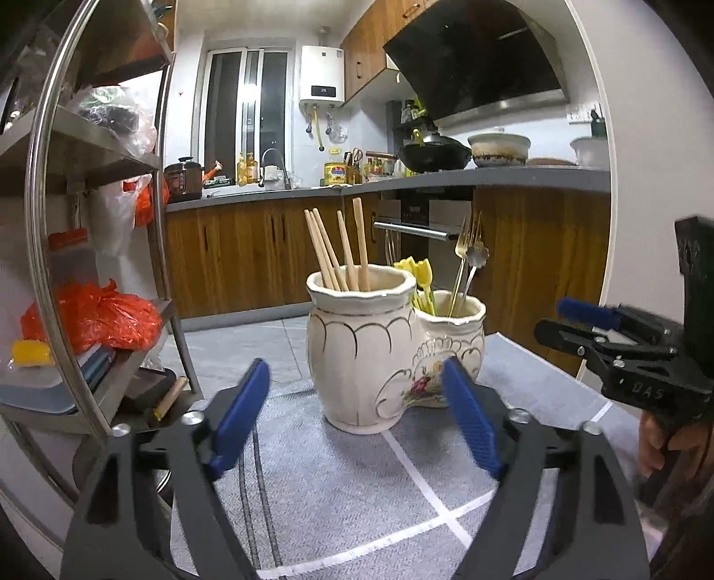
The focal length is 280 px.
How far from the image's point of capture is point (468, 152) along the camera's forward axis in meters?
1.043

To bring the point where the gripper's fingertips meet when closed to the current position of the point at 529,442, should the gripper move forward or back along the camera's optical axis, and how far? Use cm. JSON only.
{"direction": "back", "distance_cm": 7.3}

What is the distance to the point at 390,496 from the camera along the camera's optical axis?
0.156 meters

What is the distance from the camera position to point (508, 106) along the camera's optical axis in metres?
0.904

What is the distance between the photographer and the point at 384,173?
1820 millimetres

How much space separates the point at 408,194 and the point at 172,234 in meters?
1.284

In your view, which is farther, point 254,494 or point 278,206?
point 278,206

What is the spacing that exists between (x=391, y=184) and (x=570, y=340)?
990 mm

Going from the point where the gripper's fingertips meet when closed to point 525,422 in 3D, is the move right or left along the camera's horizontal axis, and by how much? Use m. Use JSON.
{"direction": "right", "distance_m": 0.054}

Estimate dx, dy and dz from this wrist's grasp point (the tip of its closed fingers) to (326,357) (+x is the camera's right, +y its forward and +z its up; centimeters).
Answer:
(-1.9, 6.3, -1.2)

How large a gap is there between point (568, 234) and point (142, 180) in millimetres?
1225

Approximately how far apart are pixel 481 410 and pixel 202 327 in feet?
5.755

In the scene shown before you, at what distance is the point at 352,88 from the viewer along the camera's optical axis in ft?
5.299

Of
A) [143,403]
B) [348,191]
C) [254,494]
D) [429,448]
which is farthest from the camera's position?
[348,191]

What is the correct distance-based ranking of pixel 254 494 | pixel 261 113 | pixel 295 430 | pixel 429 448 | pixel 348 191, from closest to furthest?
pixel 254 494 → pixel 429 448 → pixel 295 430 → pixel 348 191 → pixel 261 113

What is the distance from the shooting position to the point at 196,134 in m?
1.654

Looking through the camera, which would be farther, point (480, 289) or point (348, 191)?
point (348, 191)

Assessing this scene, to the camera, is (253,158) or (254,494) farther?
(253,158)

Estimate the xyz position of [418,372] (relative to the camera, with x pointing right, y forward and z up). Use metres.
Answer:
(0.053, 0.211, -0.064)

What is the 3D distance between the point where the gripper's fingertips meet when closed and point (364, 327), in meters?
0.054

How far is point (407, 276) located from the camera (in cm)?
21.2

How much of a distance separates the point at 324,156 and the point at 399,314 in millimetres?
2135

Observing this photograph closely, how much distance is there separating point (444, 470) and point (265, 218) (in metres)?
1.543

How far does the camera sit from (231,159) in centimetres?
188.1

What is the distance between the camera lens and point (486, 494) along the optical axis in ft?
0.471

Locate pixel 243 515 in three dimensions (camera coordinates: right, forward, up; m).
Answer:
(-0.075, 0.131, -0.154)

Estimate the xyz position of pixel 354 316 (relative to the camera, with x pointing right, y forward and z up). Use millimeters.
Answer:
(1, 184, -16)
